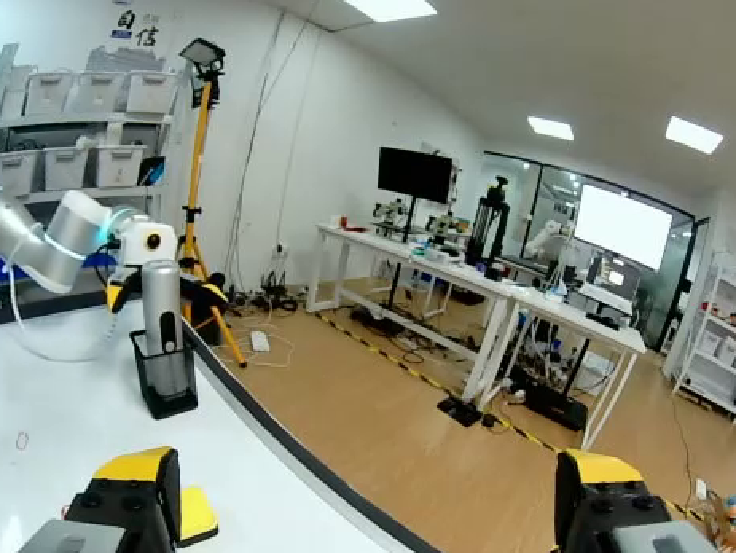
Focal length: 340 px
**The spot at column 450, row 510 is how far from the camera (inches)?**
42.5 in

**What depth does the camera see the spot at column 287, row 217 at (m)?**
3.014 m

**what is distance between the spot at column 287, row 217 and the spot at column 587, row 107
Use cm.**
342.5 cm

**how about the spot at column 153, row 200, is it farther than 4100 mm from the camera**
no

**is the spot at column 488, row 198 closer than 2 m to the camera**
no

